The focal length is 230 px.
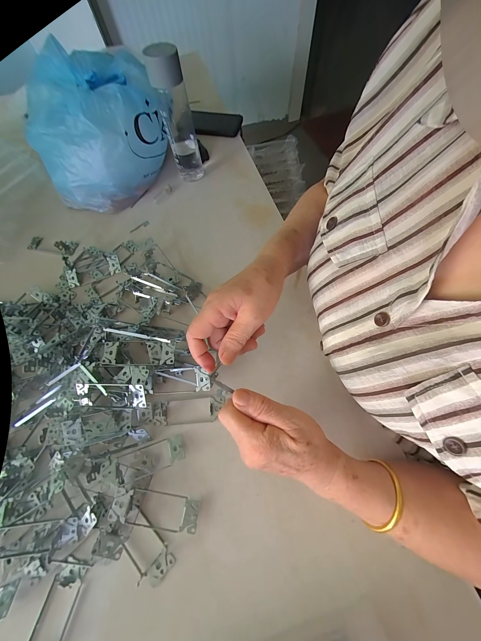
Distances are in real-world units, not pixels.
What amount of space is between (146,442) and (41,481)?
0.144m

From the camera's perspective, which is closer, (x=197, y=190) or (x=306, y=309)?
(x=306, y=309)

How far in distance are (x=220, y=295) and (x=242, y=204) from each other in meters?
0.338

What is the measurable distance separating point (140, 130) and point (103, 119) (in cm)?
6.1

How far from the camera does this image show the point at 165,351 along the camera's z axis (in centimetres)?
34.6

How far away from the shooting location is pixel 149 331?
385mm

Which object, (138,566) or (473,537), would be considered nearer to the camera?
(473,537)

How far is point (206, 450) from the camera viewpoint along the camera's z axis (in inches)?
12.75

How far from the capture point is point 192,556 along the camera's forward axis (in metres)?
0.279

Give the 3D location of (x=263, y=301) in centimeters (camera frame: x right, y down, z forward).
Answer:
(2.5, -2.1, 24.9)

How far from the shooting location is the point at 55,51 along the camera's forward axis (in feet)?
1.438

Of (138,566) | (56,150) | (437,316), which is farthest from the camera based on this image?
(56,150)

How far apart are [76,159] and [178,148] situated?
0.198m

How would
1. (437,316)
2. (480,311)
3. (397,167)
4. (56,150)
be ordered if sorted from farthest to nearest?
(56,150)
(397,167)
(437,316)
(480,311)

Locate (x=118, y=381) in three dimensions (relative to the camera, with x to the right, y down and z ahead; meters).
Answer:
(-0.179, 0.089, 0.340)

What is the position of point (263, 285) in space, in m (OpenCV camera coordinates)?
(0.025, -0.038, 0.249)

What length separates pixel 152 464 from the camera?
31.4 centimetres

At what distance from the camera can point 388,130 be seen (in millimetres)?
203

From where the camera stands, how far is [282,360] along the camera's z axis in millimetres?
365

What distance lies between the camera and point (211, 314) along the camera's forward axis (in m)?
0.249

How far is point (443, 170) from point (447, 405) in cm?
17.0

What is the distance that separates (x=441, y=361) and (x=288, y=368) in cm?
21.0
